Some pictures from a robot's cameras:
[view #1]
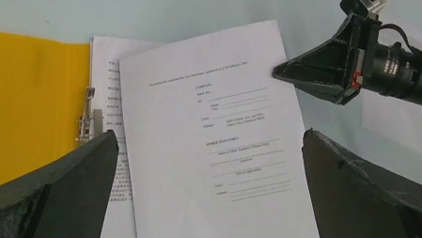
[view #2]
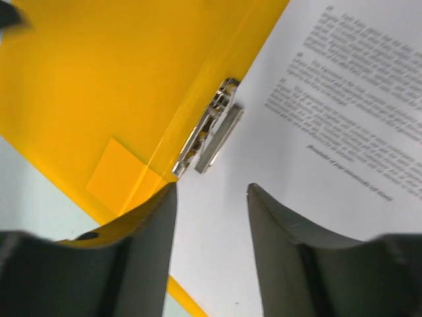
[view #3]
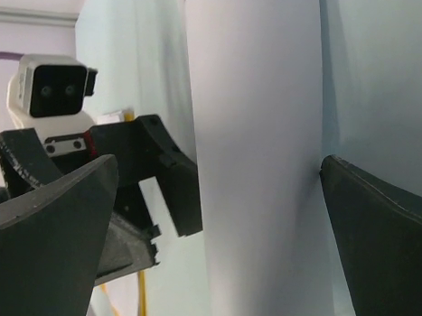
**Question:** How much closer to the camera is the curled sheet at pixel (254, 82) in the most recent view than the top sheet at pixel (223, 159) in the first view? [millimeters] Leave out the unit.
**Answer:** 292

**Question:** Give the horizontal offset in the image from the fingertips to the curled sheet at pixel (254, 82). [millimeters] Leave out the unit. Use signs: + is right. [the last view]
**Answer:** 14

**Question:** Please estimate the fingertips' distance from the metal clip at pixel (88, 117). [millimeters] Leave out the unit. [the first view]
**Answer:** 332

